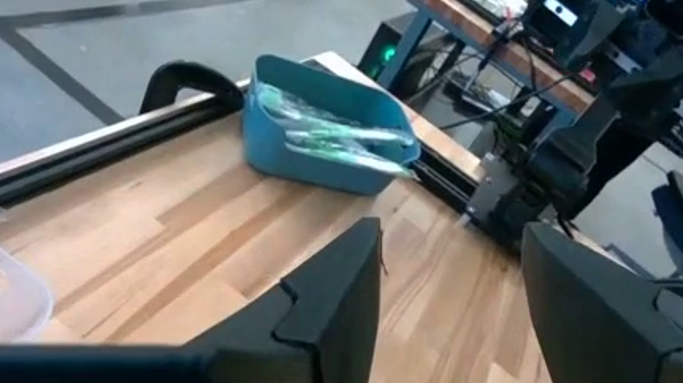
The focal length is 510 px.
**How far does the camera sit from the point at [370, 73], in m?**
Roughly 2.34 meters.

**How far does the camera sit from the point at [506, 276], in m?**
Roughly 0.65 meters.

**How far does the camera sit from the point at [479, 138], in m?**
Roughly 2.59 meters.

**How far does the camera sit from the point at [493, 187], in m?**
Roughly 0.74 meters.

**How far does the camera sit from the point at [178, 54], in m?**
Roughly 2.29 meters.

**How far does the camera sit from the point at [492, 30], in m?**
Roughly 1.58 meters.

